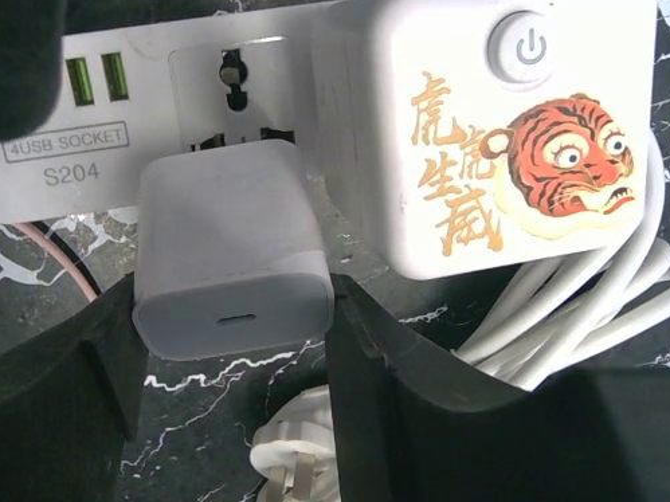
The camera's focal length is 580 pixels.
[request] Where should a text box go to avoid covering the white plastic power strip seen at (142, 97), right or left?
[reply] right
[request] In standard image coordinates, is the x value of the white charger plug seen at (232, 291) greater than half the image width?
[reply] no
[request] Which is nearer to bumping into the top border of the picture: the white charger plug seen at (232, 291) or the white plastic power strip seen at (142, 97)?
[reply] the white plastic power strip
